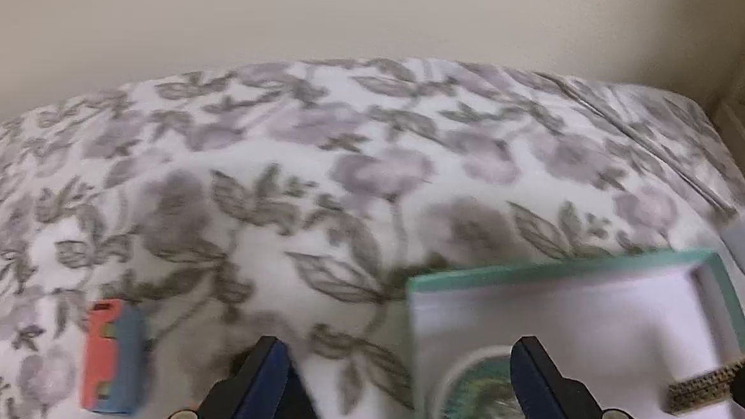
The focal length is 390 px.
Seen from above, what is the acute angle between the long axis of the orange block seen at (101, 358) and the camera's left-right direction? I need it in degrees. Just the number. 85
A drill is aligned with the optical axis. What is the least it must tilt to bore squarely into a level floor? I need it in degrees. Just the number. 37
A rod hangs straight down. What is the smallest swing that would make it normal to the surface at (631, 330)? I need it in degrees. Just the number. 0
